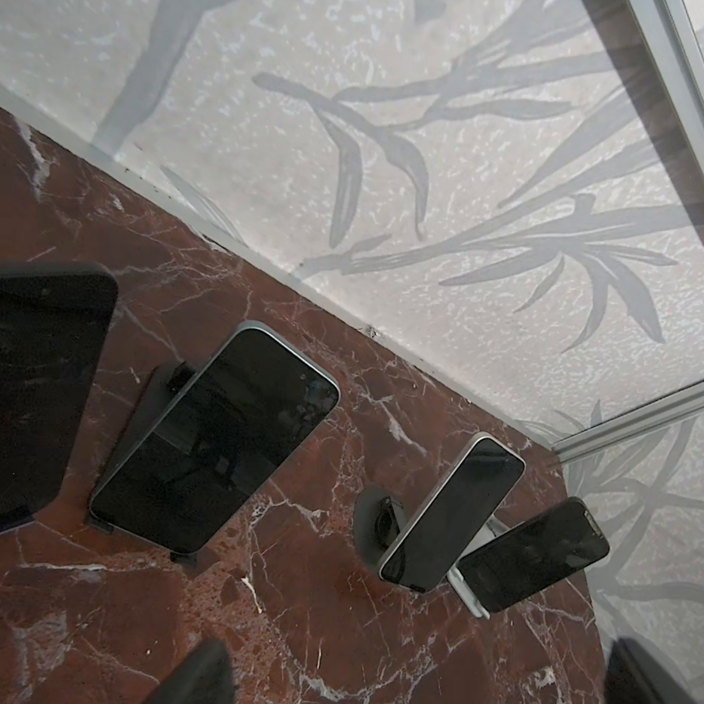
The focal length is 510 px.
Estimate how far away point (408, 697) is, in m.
0.44
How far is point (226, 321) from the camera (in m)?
0.45
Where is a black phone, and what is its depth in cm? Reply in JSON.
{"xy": [259, 398], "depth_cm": 28.4}
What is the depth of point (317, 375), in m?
0.29
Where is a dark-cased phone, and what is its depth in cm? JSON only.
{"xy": [485, 473], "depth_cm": 43.3}
